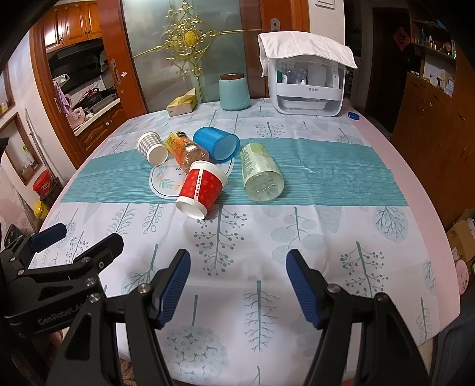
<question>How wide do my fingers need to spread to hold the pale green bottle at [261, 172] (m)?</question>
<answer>The pale green bottle at [261, 172]: about 0.061 m.</answer>
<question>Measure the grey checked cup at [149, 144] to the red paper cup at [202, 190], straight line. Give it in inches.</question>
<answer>Just about 9.0 in.</answer>
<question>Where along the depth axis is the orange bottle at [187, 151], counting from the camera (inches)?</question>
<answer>13.0 in from the camera.</answer>
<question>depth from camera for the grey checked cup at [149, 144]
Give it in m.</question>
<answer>0.381 m.</answer>
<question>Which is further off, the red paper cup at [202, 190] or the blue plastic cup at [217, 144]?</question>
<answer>It's the blue plastic cup.</answer>
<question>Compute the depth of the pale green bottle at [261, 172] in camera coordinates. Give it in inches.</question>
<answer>Roughly 10.4 in.</answer>
